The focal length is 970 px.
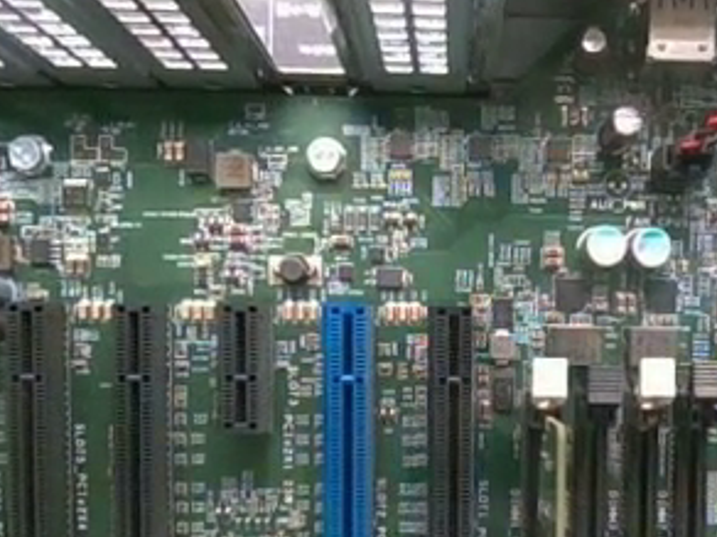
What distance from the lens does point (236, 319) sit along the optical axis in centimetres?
19.4

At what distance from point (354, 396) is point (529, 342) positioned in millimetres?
37

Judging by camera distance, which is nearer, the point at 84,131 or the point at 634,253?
the point at 634,253

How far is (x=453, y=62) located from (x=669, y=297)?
0.06 meters

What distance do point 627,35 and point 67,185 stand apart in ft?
0.38

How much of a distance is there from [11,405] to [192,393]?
3.4cm

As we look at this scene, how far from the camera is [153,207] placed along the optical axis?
20.7cm

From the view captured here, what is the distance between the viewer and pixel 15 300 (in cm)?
20.6

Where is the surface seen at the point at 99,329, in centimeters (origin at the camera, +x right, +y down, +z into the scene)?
(-5.2, 1.3, 20.6)

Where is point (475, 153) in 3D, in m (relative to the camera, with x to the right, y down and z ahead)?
(0.024, -0.023, 0.201)

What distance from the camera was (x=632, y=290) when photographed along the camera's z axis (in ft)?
0.64

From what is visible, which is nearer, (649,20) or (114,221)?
(649,20)

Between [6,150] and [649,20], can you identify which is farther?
[6,150]

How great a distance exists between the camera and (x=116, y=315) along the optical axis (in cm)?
19.6

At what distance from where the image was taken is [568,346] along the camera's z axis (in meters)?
0.19

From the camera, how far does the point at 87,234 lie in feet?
0.68

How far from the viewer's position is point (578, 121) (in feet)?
0.66

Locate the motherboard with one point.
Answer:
[460, 214]
